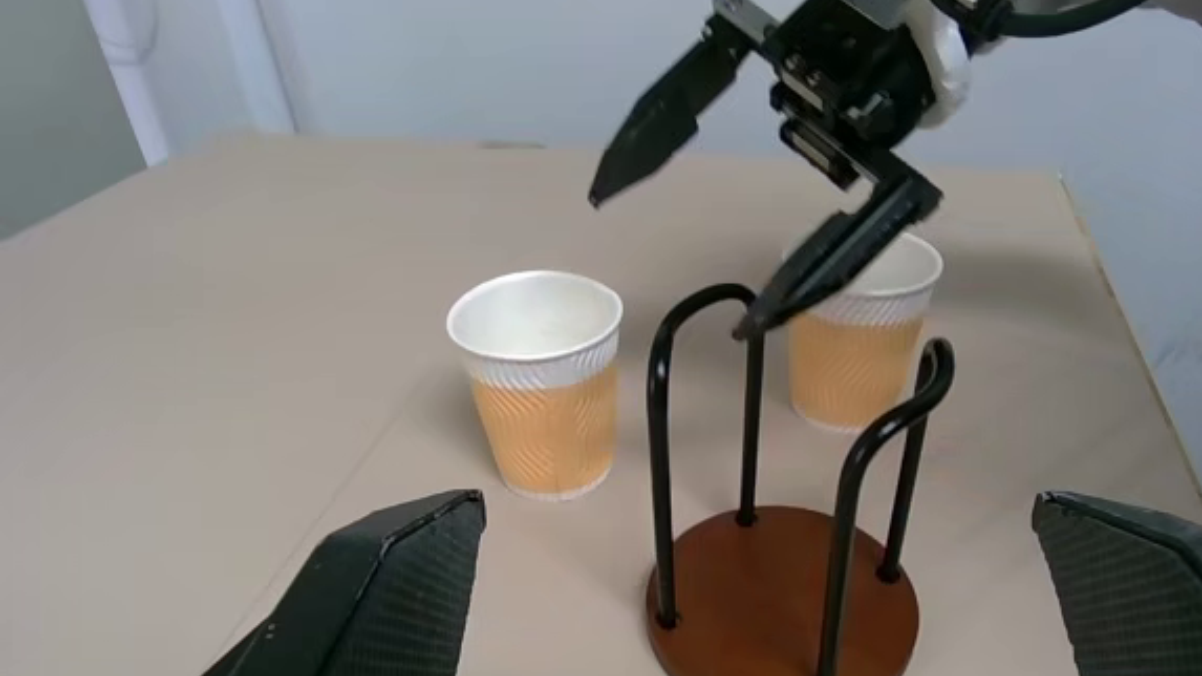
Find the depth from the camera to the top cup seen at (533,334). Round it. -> Close to 39cm.
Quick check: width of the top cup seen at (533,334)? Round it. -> That'd be about 6cm.
